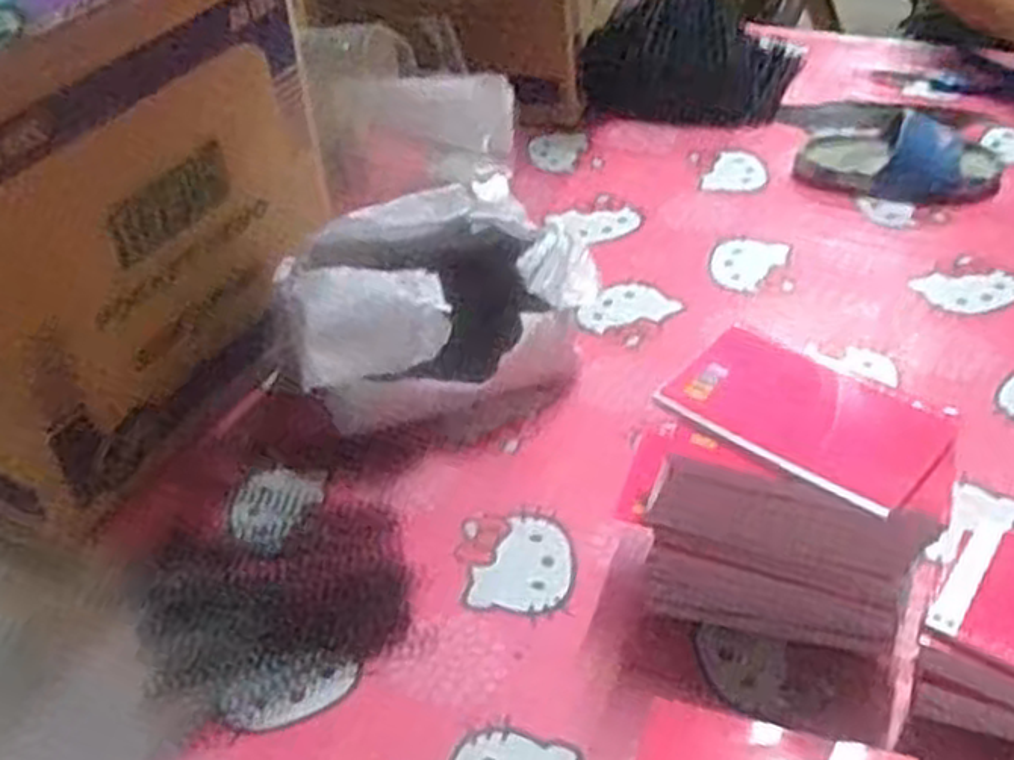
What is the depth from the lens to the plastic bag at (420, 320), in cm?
75.8
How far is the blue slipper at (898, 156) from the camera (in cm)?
97.1
